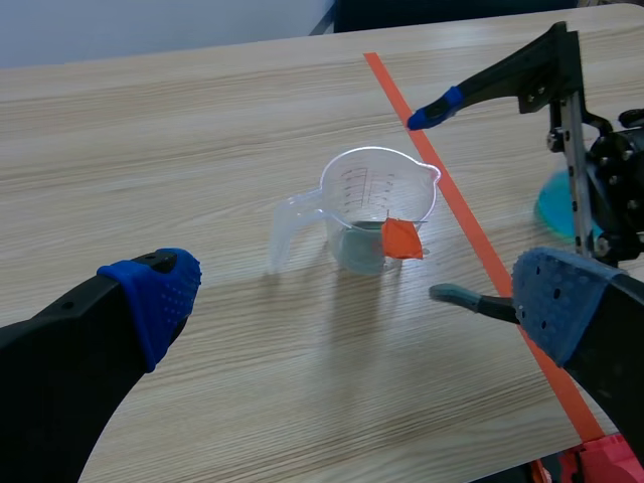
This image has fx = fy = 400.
Q1. The blue cup at pixel 555,205 and the jug at pixel 378,207: distance?
A1. around 17.9 cm

Q2. Find the distance between the jug at pixel 378,207 and the camera.
A2. around 39.3 cm

Q3. Is the spot at 48,415 farther from the camera than the blue cup at pixel 555,205, or is it the other way around?
A3. the blue cup at pixel 555,205

Q4. Depth estimate for the spot at 57,172, please.
A4. around 43.4 cm

